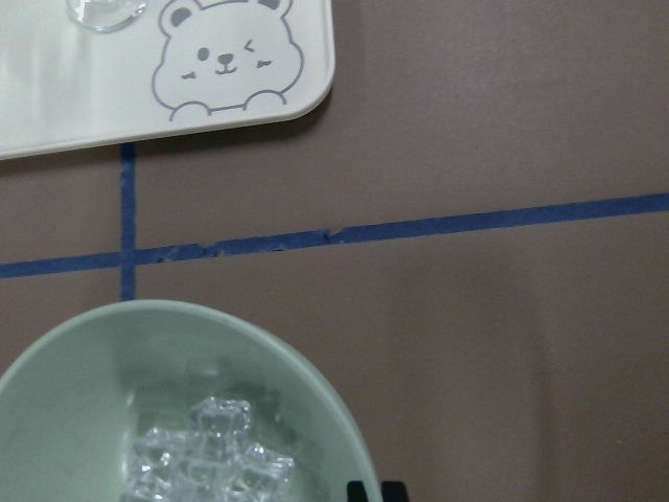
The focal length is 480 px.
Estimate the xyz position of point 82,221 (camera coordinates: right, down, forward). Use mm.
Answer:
(-169, -19, 322)

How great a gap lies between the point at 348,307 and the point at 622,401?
157 millimetres

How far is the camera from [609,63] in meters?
0.289

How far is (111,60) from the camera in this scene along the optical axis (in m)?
0.337

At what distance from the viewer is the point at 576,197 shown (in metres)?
0.280

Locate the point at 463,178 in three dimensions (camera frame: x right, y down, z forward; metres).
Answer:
(0.077, -0.043, 0.291)

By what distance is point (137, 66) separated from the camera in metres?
0.333

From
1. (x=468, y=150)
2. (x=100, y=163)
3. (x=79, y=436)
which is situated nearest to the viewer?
(x=79, y=436)

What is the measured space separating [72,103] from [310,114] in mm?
169

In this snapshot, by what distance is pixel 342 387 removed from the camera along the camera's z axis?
0.282 meters

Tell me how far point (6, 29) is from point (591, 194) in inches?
16.44

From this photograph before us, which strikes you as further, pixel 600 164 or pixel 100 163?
pixel 100 163

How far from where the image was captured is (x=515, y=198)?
0.936ft

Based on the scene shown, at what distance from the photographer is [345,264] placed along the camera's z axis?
0.962 feet

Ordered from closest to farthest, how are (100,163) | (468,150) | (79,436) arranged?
(79,436) < (468,150) < (100,163)

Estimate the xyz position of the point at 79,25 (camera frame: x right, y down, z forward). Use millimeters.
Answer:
(-183, -160, 345)

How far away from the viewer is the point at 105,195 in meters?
0.323

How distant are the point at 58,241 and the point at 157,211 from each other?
0.072 m

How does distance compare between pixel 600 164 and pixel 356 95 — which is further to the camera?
pixel 356 95

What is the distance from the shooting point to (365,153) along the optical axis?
30.2 centimetres

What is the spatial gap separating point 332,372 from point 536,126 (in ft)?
0.626

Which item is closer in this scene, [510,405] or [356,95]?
[510,405]

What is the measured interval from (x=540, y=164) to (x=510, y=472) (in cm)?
17.5
